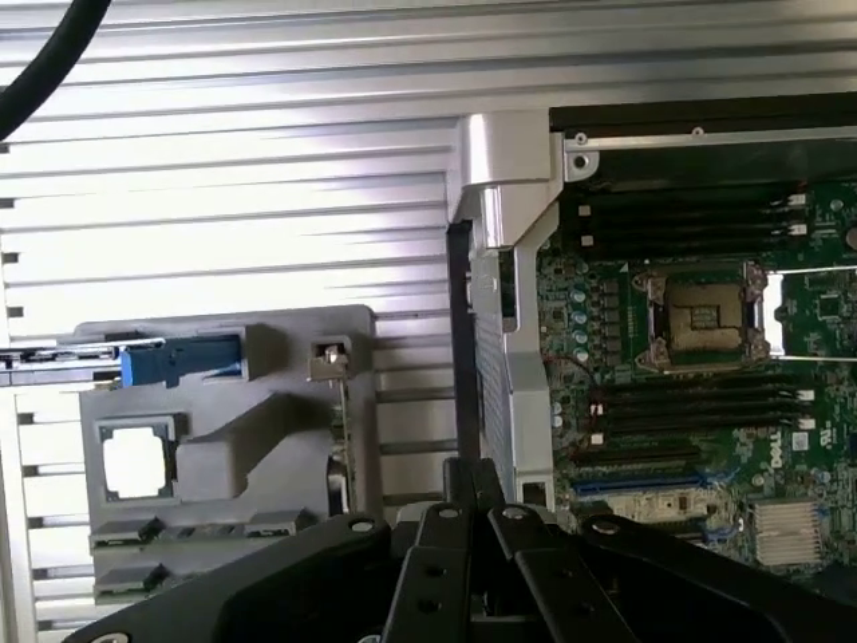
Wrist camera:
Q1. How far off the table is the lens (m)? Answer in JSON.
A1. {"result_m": 0.389}

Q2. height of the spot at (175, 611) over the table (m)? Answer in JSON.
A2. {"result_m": 0.314}

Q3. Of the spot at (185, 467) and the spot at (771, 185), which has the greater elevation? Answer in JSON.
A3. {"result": "spot at (185, 467)"}

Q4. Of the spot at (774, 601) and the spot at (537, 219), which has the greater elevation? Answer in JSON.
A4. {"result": "spot at (774, 601)"}

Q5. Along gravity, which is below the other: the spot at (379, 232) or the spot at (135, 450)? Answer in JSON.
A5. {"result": "spot at (379, 232)"}

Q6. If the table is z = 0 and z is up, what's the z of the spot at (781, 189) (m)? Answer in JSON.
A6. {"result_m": 0.024}

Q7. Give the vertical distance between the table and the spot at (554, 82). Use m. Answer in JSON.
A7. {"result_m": 0.000}

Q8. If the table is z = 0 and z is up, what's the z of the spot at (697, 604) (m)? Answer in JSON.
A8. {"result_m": 0.305}

